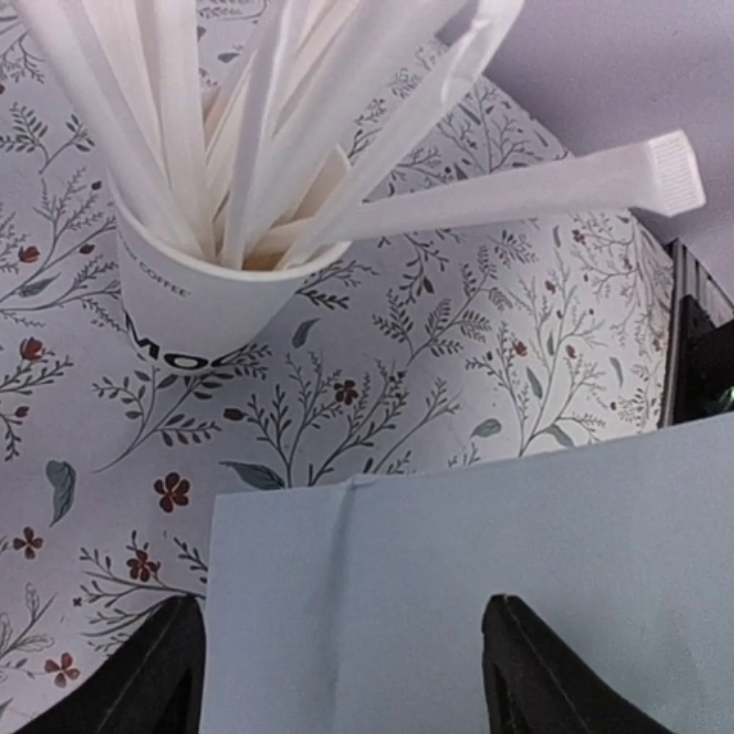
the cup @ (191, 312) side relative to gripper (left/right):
left
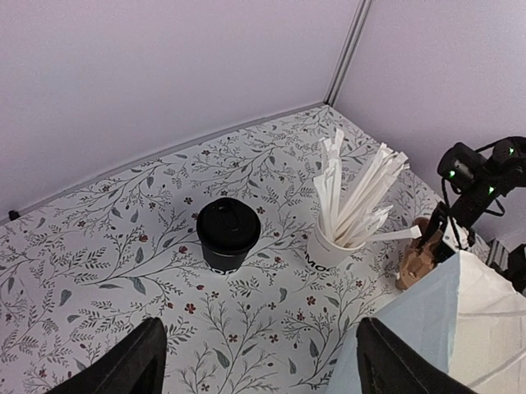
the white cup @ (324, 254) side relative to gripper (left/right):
right
